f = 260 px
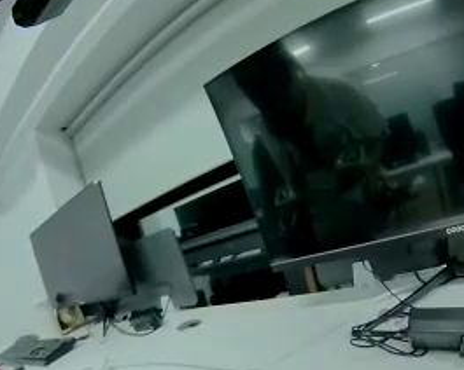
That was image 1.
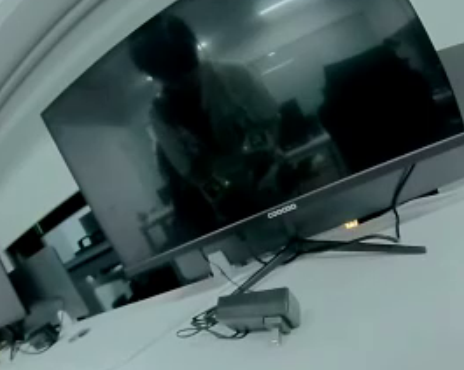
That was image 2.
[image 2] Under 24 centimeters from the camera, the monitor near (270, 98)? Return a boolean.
false
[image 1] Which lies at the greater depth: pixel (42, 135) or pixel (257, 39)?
Pixel (42, 135) is further away.
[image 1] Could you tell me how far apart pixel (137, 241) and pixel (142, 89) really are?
~67.3 centimeters
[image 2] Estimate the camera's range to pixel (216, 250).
Around 53.3 centimeters.
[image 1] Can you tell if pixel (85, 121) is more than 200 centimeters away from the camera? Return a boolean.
false
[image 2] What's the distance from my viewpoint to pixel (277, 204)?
Somewhere near 39.4 centimeters.
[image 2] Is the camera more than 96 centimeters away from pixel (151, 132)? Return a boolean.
false
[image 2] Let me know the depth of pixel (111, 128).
41.2 centimeters.
